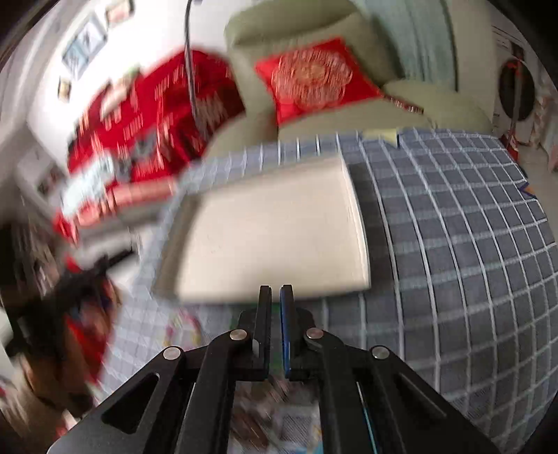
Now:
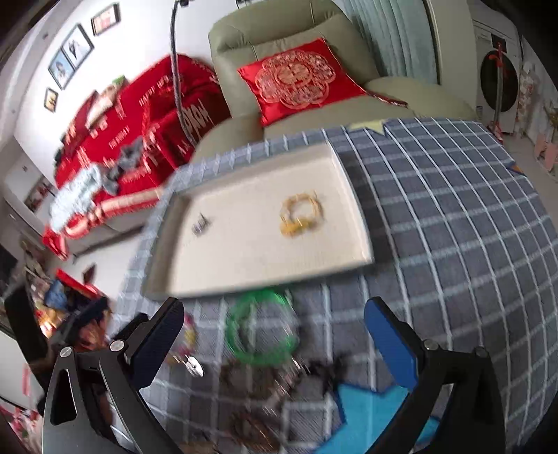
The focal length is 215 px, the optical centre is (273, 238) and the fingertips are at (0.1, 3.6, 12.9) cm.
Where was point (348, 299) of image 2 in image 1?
[346, 317]
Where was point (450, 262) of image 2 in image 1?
[449, 286]
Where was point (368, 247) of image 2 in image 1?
[367, 269]
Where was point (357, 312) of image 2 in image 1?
[353, 331]
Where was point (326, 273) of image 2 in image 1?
[325, 294]
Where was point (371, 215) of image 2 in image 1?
[375, 234]
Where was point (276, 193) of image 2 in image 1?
[285, 203]
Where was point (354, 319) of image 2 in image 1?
[350, 338]
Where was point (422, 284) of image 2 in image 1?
[418, 308]
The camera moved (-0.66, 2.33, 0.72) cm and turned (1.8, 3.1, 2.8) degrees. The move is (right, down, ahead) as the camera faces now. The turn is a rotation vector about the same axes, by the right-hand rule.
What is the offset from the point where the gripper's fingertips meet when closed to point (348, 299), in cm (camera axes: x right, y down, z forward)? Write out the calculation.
Match in image 1: (346, 317)
Lens distortion: too large to triangulate
Depth by eye ≈ 19.5 cm
Right of the camera ≈ 7.3 cm
Down from the camera ≈ 5.9 cm
From the fingertips = (right, down, depth) - fingertips = (7.3, 5.9, 19.5) - (0.1, 3.6, 12.9) = (7.2, 2.3, 6.6) cm
Would closing now pinch that exact spot? no
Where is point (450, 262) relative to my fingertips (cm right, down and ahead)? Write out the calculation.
Match in image 1: (449, 286)
Lens distortion: too large to triangulate
Depth by eye ≈ 16.9 cm
Right of the camera ≈ 18.7 cm
Down from the camera ≈ 2.5 cm
From the fingertips = (right, down, depth) - fingertips = (18.7, 2.5, 16.9) - (0.1, 3.6, 12.9) = (18.6, -1.1, 4.0) cm
Would closing now pinch that exact spot? no
